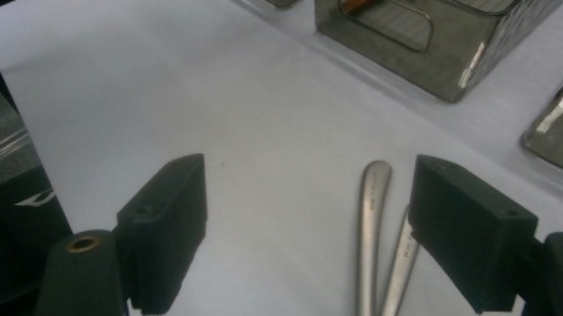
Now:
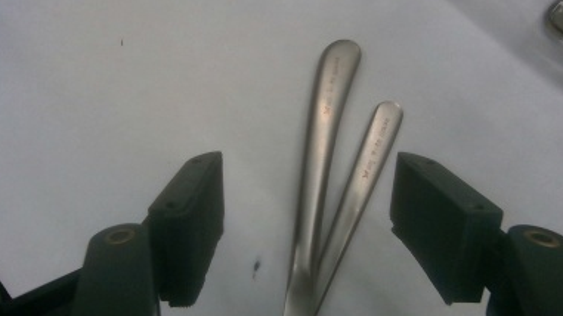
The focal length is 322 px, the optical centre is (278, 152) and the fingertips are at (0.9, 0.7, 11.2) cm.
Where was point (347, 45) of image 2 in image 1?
[382, 163]
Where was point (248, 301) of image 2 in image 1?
out of view
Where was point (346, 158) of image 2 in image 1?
[389, 242]
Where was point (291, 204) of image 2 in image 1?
[351, 277]
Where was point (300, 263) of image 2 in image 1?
out of view
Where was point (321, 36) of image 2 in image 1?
[362, 158]
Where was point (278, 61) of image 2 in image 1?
[332, 175]
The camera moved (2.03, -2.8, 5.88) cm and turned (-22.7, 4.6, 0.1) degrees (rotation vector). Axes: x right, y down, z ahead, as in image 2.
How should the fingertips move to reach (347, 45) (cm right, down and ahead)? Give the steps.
Match in image 1: (382, 163)
Lens distortion: small, but the point shifts too little to triangulate reliably
Depth by eye: about 15.5 cm
Right of the camera = (x - centre x) * depth / focal length = (347 - 278) * 15.5 / 322 = 3.3 cm
Down from the camera = (y - centre y) * depth / focal length = (45 - 152) * 15.5 / 322 = -5.2 cm
Offset = (right, down, depth) - fingertips = (3.3, -5.2, 15.5) - (0.9, 0.7, 11.2) = (2.4, -5.9, 4.3) cm
Is that point where the fingertips would close? no
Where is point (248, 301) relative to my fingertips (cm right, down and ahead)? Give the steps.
Match in image 1: out of view, so can't triangulate
Depth by eye: about 13.6 cm
Right of the camera = (x - centre x) * depth / focal length = (248 - 278) * 13.6 / 322 = -1.3 cm
Down from the camera = (y - centre y) * depth / focal length = (301 - 152) * 13.6 / 322 = 6.3 cm
Offset = (right, down, depth) - fingertips = (-1.3, 6.3, 13.6) - (0.9, 0.7, 11.2) = (-2.2, 5.6, 2.4) cm
Is that point where the fingertips would close? no
